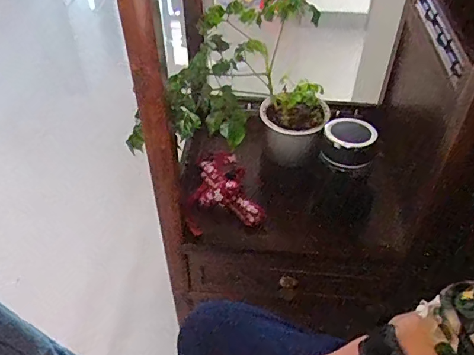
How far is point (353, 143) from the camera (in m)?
0.633
